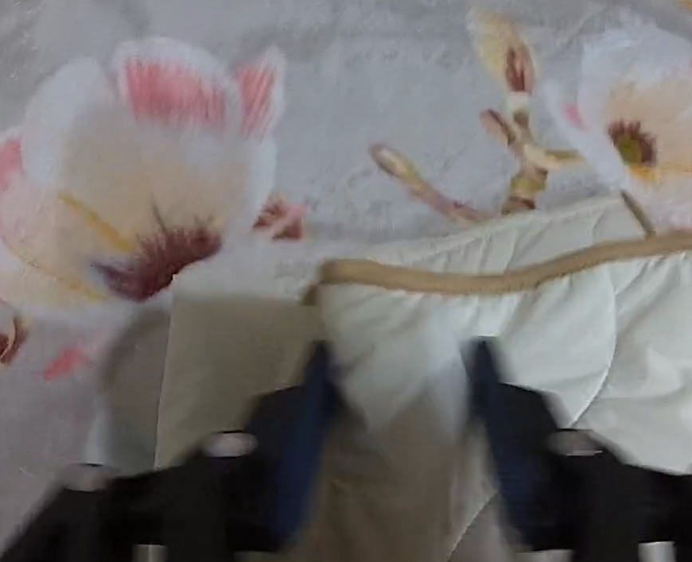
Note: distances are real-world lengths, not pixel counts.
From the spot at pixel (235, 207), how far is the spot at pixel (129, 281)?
Roughly 5.6 cm.

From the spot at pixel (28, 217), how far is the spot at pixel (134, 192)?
Roughly 5.7 cm.

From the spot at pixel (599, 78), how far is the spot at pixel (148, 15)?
Roughly 27.1 cm.

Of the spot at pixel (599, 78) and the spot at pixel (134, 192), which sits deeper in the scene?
The spot at pixel (599, 78), I'd say.

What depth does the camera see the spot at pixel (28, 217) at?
About 19.8 cm.

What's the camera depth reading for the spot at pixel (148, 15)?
Approximately 24.2 cm.

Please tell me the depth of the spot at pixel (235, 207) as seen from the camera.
I'd estimate 21.0 cm.

